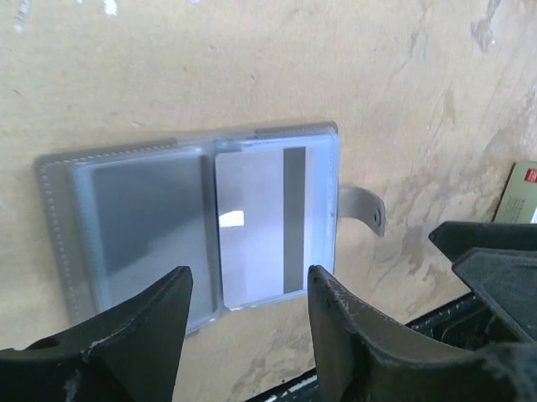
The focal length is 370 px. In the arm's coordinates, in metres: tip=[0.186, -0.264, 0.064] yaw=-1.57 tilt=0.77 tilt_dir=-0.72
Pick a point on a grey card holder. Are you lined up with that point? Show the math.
Grey card holder: pixel (238, 206)
Going straight down, the gripper lands at: (206, 242)
Offset right in the image ≈ 0.018 m
Offset up in the image ≈ 0.017 m
Image right, in the arm's axes = (cos(yaw), sin(yaw)) = (cos(-1.57), sin(-1.57)) = (0.001, -1.000)
Image up, in the arm's axes = (-sin(yaw), cos(yaw)) = (1.000, 0.001)
Move = offset right × image right + offset up × image up = 0.018 × (0.001, -1.000) + 0.017 × (1.000, 0.001) = (0.017, -0.018) m
New position = tip + move = (0.186, -0.264) + (0.017, -0.018) = (0.203, -0.282) m
Distance to move = √(0.017² + (-0.018)²) = 0.025 m
Lined up (within 0.02 m)? 0.025 ≥ 0.02, so no
